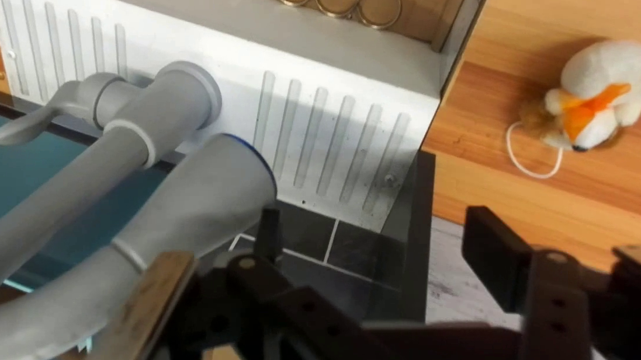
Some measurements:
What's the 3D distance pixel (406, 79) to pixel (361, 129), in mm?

42 millimetres

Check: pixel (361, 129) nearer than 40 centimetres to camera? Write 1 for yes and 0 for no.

1

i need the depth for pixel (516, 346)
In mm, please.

90 millimetres

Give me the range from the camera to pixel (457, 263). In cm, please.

33.3 centimetres

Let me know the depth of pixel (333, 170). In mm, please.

307 millimetres

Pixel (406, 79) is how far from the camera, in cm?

27.1 centimetres

